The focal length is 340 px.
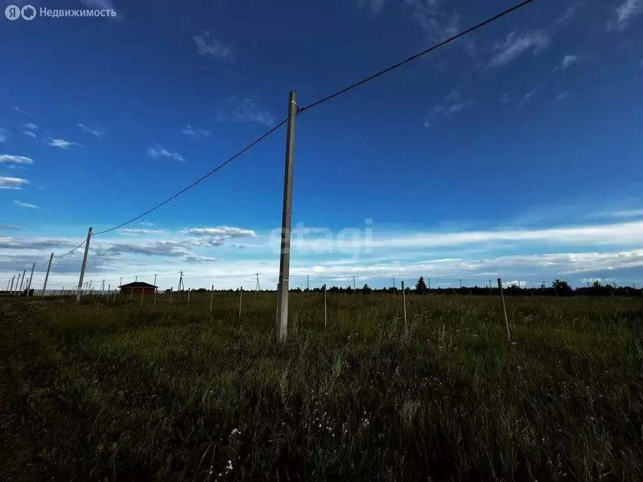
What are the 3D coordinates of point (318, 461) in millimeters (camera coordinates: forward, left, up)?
(3113, 26, -2027)

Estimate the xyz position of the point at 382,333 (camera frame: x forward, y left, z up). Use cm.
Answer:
(930, -168, -254)

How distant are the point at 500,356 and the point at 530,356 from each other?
1.74 feet

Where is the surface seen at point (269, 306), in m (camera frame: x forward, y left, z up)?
(17.41, 2.69, -3.37)

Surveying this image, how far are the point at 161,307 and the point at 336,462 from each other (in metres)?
20.0

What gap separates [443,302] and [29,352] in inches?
655

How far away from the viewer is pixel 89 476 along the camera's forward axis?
292 cm

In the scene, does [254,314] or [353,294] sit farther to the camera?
[353,294]

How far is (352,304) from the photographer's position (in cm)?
1733

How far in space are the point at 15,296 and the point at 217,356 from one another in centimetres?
7763

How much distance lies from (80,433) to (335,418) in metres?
2.82

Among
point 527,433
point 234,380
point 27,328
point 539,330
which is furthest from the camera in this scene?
point 27,328

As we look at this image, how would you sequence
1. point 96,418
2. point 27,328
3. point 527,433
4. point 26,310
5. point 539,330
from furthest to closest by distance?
1. point 26,310
2. point 27,328
3. point 539,330
4. point 96,418
5. point 527,433

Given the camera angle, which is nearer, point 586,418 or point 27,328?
point 586,418

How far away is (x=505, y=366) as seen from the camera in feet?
19.6

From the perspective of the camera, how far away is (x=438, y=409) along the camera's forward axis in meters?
4.19

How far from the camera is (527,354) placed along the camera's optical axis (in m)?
6.73

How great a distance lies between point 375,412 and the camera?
435 cm

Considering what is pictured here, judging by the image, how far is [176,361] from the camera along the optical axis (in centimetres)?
691

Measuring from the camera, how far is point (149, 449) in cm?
335

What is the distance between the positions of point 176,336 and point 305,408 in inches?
264

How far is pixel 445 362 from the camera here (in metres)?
6.25
